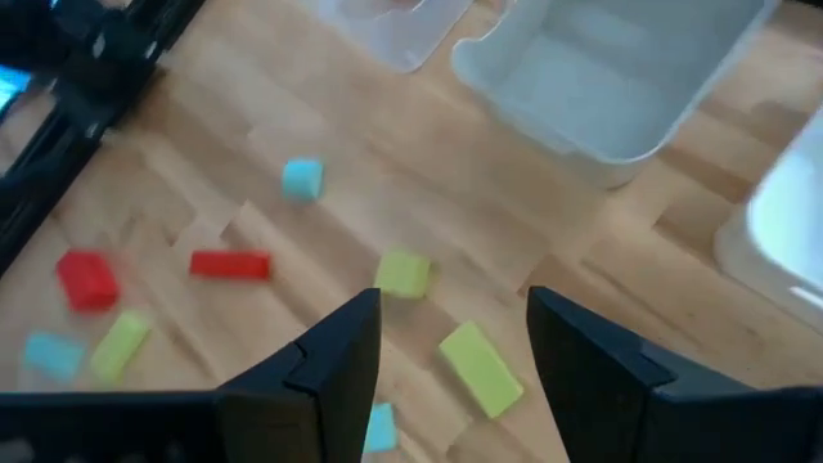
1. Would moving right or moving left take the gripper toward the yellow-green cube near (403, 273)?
Left.
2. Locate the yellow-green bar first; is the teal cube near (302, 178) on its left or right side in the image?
Left.
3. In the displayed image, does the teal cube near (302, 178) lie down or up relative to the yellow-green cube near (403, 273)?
Up.
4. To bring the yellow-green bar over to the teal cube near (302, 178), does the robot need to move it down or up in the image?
Up.
